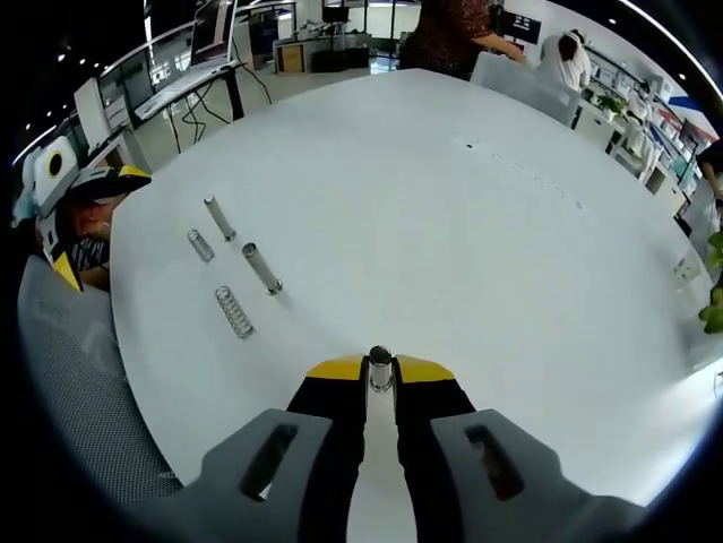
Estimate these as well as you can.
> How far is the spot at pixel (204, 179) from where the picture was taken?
The spot at pixel (204, 179) sits about 13.0 inches away.
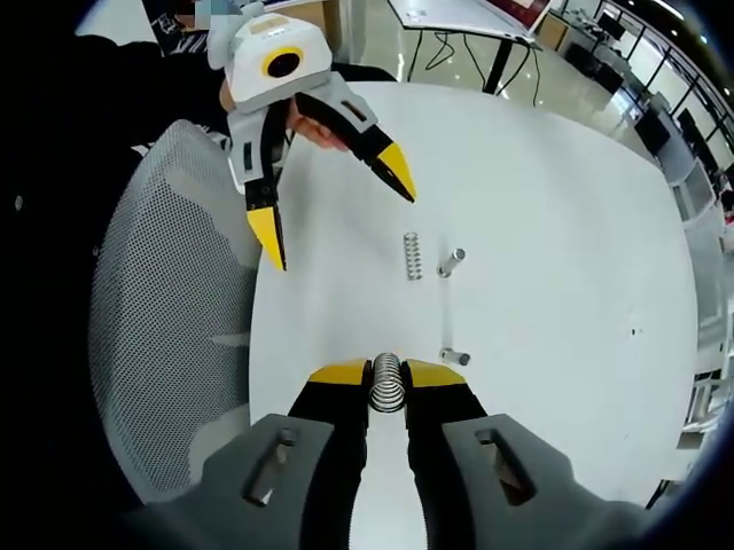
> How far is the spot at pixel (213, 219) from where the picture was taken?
The spot at pixel (213, 219) sits about 9.2 inches away.
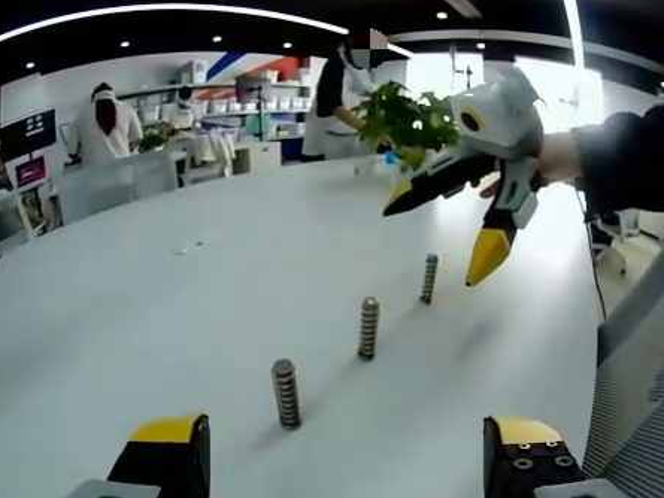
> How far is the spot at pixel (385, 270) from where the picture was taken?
The spot at pixel (385, 270) sits about 16.9 inches away.
